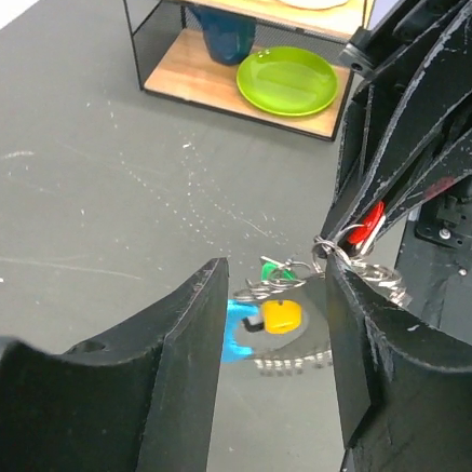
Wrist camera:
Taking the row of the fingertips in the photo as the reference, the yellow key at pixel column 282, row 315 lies below it.
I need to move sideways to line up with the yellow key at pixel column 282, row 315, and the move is 0.4 centimetres to the right.
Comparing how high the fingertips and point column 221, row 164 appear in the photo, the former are lower.
